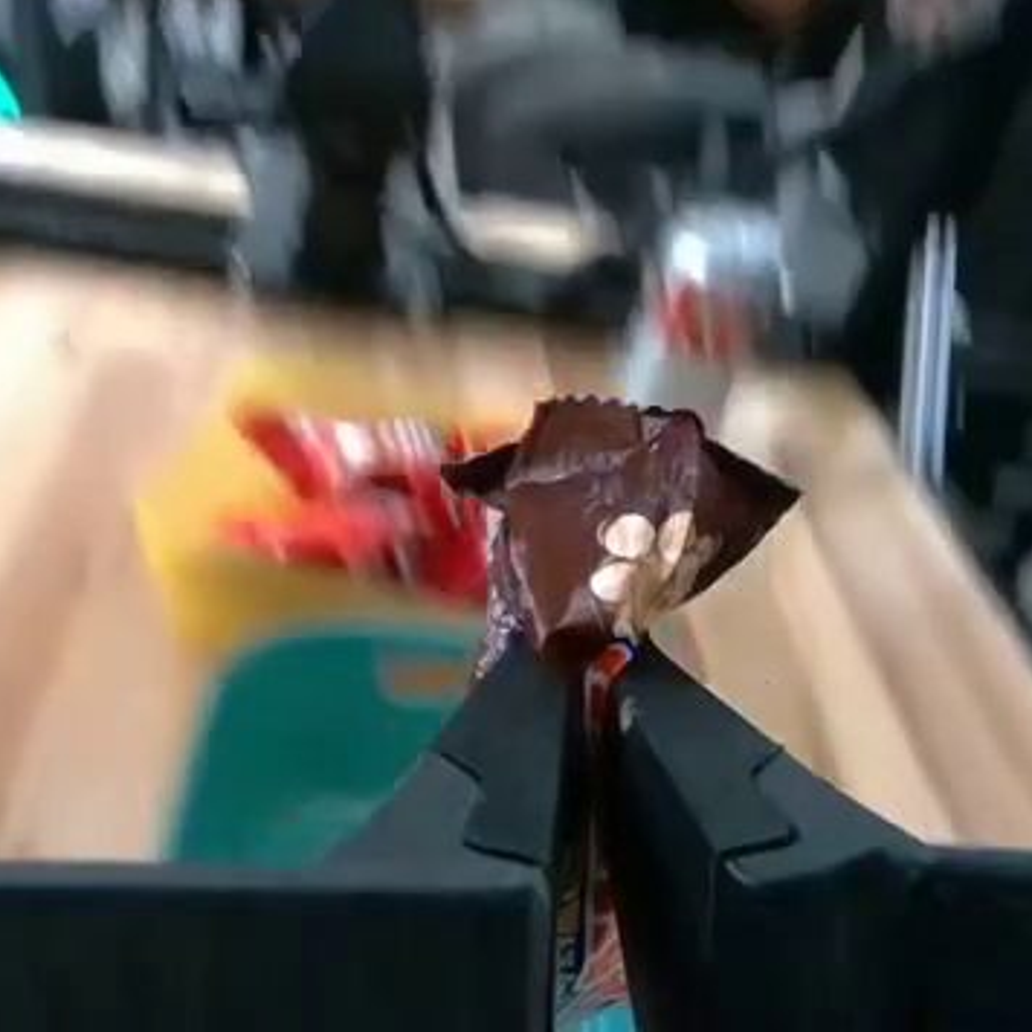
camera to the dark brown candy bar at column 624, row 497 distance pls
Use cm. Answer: 9.7
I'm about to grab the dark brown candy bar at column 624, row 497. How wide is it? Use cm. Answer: 2.8
